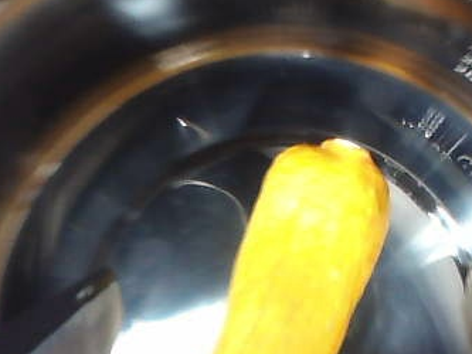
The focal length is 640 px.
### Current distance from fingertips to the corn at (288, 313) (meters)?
Something like 0.031 m.

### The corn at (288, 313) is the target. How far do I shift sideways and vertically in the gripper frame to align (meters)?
The gripper should go 0.001 m to the left and 0.022 m down.

